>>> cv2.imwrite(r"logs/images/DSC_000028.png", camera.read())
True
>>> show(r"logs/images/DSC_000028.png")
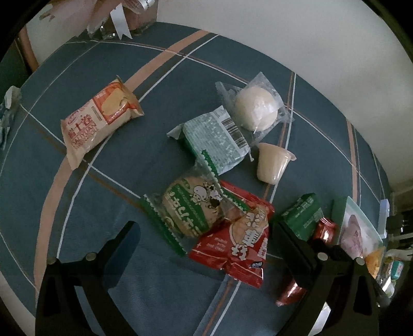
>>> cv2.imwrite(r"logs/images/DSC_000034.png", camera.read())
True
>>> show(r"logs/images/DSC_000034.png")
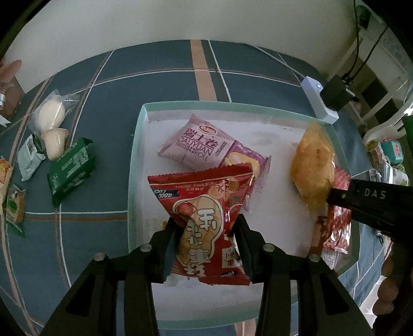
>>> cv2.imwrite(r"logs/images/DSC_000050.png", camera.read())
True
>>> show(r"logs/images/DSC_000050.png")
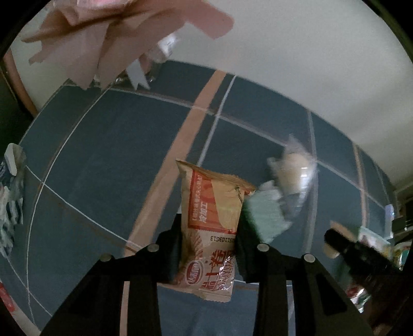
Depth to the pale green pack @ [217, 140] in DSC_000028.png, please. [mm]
144 mm

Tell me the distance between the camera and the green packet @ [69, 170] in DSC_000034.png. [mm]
125 mm

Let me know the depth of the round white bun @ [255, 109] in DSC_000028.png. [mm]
156 mm

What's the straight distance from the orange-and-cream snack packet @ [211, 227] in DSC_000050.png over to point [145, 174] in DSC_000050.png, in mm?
136 mm

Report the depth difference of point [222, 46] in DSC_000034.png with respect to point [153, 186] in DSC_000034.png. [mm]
181 mm

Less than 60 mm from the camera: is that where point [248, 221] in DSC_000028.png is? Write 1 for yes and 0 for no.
0

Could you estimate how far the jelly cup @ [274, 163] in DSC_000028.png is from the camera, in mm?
151 mm

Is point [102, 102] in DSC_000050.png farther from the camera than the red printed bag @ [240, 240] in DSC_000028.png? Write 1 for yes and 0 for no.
1

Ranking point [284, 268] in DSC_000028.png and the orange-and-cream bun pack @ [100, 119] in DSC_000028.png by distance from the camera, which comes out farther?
point [284, 268] in DSC_000028.png

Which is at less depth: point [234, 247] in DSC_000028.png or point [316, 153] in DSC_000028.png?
point [234, 247] in DSC_000028.png

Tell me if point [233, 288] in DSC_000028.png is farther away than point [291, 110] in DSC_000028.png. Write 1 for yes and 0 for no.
0

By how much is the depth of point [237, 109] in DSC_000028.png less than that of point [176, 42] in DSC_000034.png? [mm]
102 mm

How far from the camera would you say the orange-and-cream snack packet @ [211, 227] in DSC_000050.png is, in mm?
86 mm

